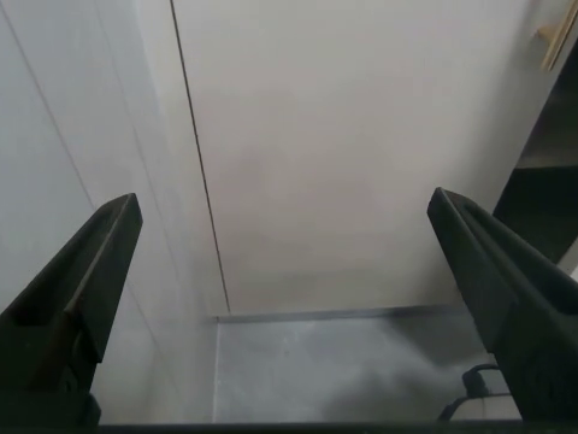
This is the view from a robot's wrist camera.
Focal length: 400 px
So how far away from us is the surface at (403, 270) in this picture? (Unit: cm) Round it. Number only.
81

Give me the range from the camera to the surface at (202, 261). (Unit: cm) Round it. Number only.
73

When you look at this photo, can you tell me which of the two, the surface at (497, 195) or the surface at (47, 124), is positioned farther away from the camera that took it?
surface at (497, 195)

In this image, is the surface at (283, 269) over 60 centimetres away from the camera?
Yes

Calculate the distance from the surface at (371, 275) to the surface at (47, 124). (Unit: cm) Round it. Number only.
67

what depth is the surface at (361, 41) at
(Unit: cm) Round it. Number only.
50

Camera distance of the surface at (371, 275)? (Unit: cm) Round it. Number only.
81

